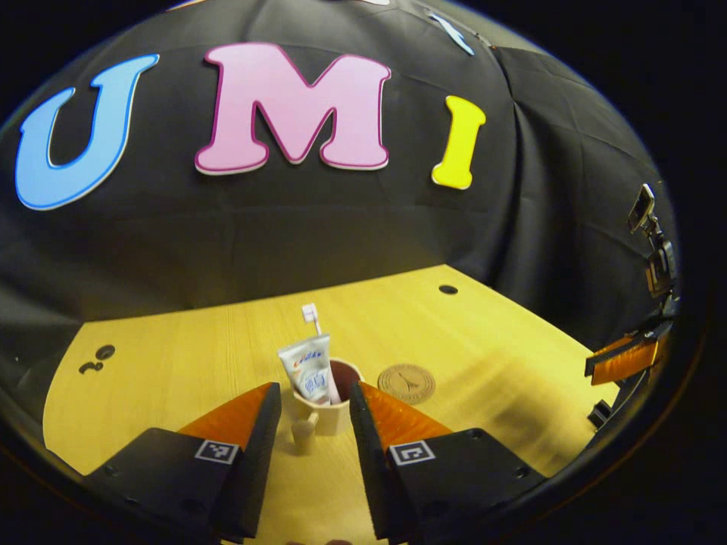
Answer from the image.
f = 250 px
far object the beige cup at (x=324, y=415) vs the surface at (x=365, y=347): The surface at (x=365, y=347)
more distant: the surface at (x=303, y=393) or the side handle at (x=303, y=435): The surface at (x=303, y=393)
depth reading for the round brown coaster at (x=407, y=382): 34 centimetres
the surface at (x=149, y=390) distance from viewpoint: 21 centimetres
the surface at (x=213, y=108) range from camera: 24 centimetres
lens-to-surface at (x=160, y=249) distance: 32 centimetres
